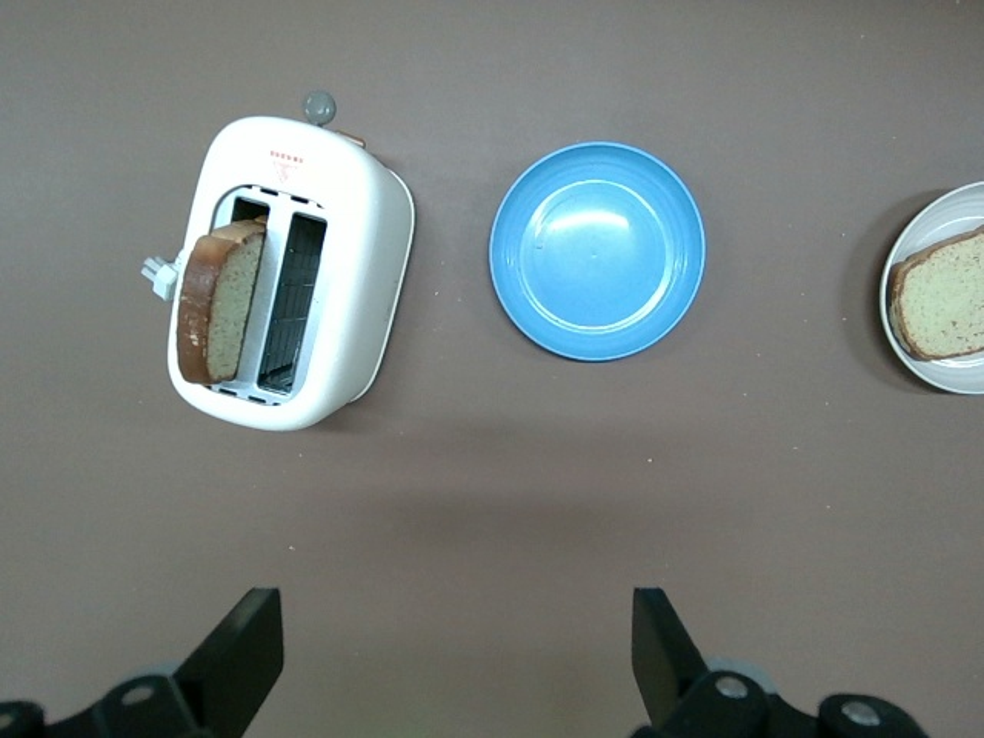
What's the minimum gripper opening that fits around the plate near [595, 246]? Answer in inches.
I'd estimate 7.8 in.
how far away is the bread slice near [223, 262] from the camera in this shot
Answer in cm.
The depth is 36.4 cm.
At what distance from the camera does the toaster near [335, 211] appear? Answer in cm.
I'd say 41.2 cm.
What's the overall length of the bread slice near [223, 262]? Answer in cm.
10.7 cm, roughly.
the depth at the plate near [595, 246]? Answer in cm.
I'd say 56.3 cm.
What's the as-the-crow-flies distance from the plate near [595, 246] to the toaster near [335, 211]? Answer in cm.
Best guess: 25.5 cm.
